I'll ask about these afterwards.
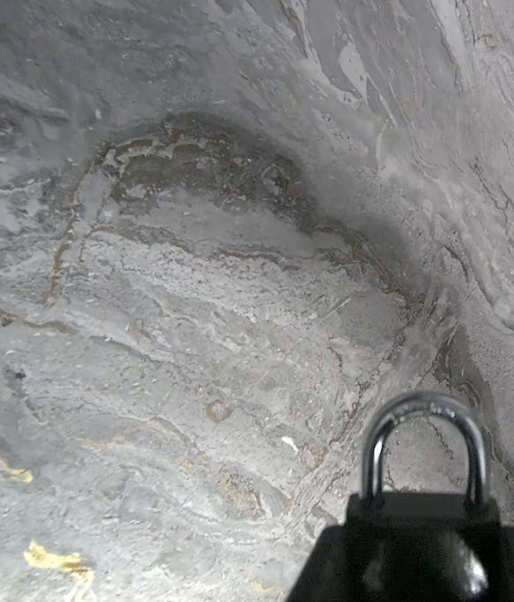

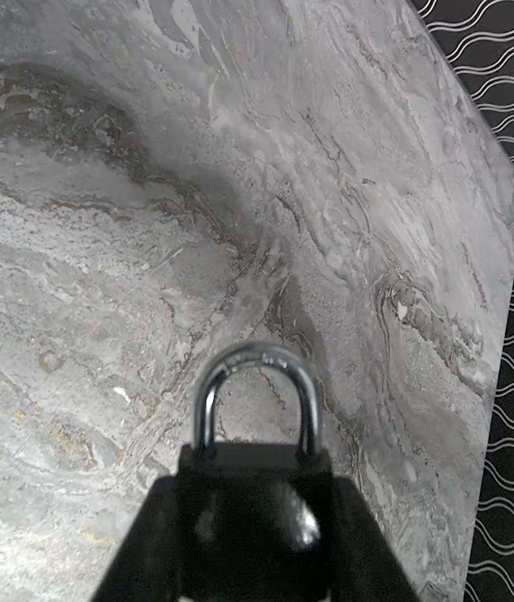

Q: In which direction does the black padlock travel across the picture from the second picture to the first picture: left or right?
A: right
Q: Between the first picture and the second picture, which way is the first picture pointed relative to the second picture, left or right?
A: left
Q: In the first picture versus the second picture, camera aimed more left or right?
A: left
